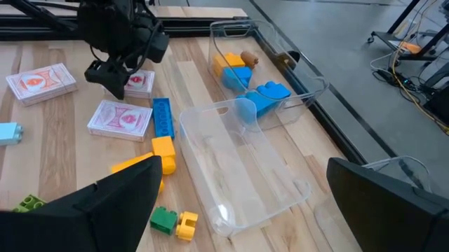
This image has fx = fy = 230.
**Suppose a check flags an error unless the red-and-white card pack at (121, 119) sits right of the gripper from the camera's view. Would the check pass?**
no

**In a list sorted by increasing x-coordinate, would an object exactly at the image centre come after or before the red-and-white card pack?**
after

